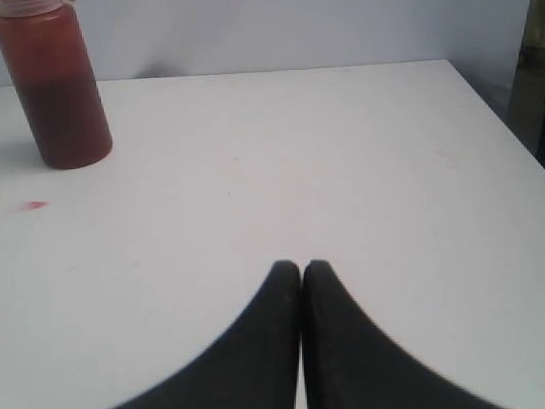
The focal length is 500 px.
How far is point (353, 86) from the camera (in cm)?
64.8
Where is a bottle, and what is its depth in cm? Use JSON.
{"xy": [35, 26], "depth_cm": 43.4}
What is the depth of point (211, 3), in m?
0.646
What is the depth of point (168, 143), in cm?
54.3
